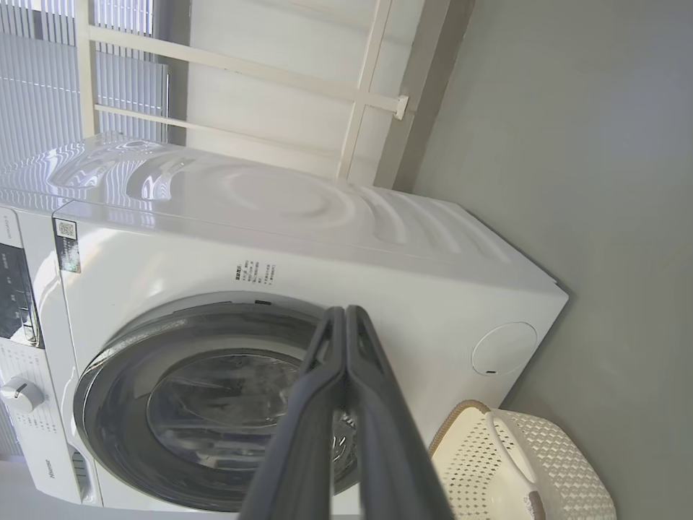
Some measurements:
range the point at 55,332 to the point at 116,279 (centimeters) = 10.7
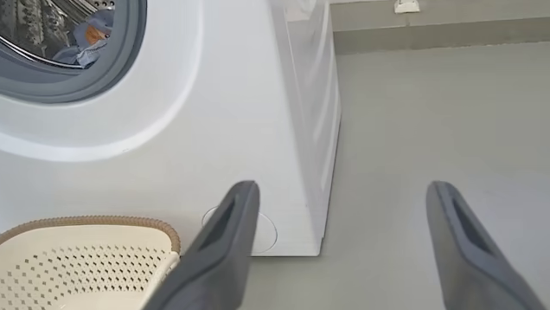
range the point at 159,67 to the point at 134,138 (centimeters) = 10.9
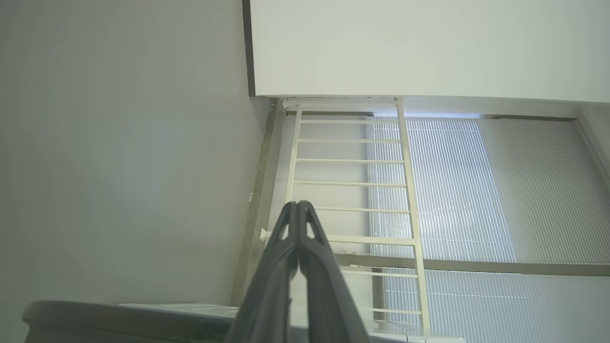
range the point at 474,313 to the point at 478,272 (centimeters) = 17.2
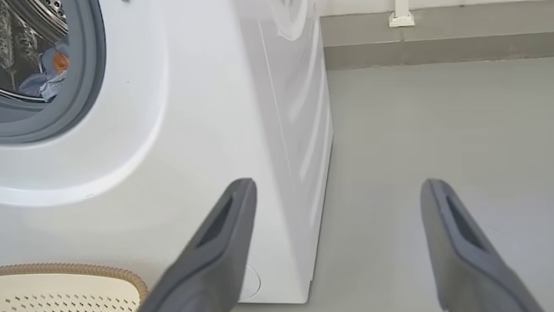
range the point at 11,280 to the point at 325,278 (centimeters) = 39.7
